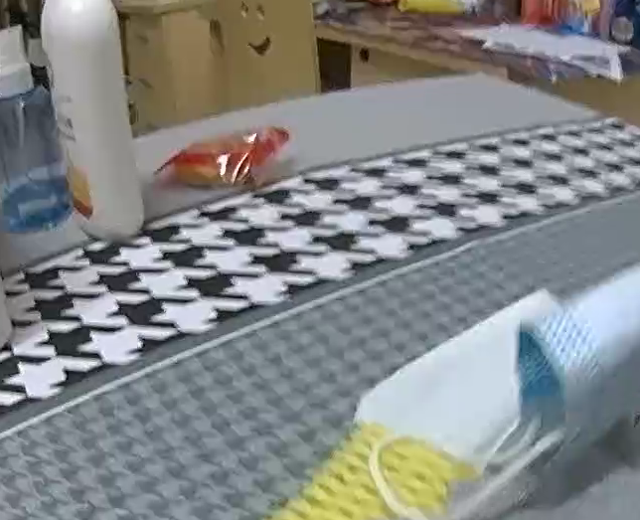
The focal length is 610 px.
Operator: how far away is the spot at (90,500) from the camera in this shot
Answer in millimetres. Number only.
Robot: 179
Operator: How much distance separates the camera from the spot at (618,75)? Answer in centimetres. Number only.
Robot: 78.9
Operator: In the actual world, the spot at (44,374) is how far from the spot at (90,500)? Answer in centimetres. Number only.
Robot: 7.7
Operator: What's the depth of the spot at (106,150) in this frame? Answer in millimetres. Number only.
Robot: 308
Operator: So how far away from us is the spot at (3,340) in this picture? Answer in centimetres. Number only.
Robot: 25.2
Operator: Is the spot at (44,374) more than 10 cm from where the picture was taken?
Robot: yes
